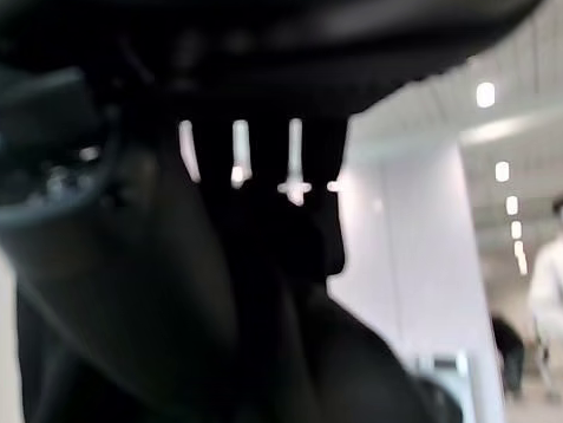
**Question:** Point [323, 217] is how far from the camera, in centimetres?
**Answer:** 11.1 centimetres.

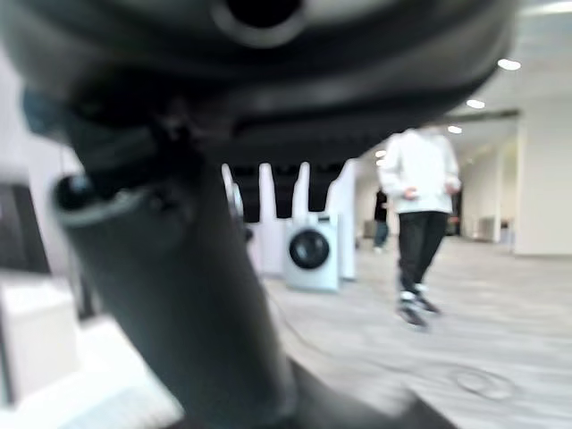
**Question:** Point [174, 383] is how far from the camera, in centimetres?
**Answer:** 8.6 centimetres.

